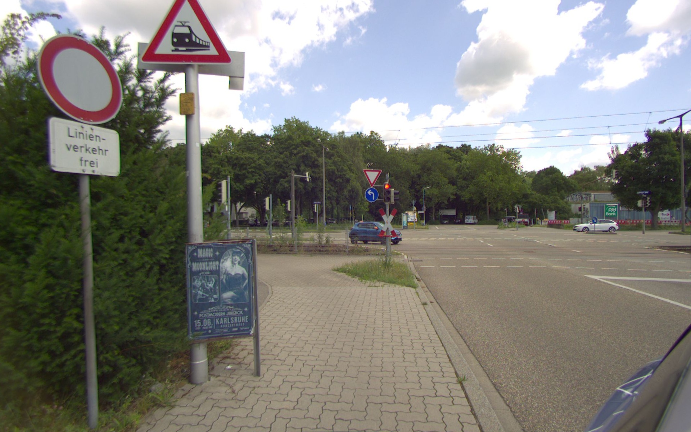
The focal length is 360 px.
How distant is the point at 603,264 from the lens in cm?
1202

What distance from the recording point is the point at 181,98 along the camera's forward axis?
335cm

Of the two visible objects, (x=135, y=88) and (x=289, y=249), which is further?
(x=289, y=249)

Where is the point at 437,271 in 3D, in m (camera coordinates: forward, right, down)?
(10.83, 2.93, 1.75)

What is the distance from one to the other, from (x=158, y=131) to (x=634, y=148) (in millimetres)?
58742

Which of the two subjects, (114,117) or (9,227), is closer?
(9,227)

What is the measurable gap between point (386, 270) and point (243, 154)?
48870mm

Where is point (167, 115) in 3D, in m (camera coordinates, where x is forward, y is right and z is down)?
(3.76, -1.82, -0.97)

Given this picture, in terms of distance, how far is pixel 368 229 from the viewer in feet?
77.7

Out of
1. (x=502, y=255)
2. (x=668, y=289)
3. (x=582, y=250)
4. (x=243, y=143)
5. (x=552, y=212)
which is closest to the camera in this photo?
(x=668, y=289)

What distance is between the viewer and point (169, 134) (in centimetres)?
369

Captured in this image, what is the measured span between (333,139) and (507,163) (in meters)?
39.9

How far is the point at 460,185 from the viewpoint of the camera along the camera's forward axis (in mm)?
79995

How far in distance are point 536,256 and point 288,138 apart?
175 ft

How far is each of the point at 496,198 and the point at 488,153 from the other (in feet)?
32.1

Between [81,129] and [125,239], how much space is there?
0.93 meters

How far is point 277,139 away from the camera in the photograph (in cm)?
6295

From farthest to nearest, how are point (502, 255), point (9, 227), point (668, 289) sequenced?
point (502, 255)
point (668, 289)
point (9, 227)

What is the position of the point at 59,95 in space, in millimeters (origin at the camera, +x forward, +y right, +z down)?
(2408, -1896, -754)

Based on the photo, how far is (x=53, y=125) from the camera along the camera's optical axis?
242 centimetres

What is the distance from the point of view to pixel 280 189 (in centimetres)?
5059

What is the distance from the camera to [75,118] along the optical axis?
2.52 m

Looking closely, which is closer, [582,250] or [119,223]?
[119,223]
